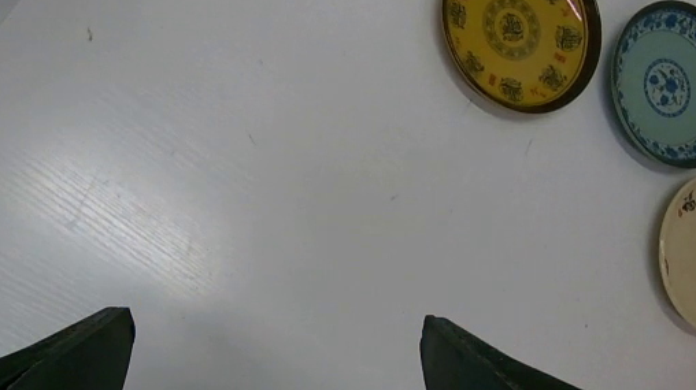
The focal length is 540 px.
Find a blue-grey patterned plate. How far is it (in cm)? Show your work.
Location: (673, 54)
Endpoints: (672, 2), (672, 164)
Size in pixels = 164 - 2 = 162 px
Physical size ≈ 14.7 cm
Depth = focal length * physical size / size in pixels = 540 * 14.7 / 162 = 49.0 cm
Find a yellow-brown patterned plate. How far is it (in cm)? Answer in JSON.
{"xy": [521, 22], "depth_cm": 44.4}
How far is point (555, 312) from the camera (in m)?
0.45
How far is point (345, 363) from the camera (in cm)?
39.6
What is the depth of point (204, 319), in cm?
37.0
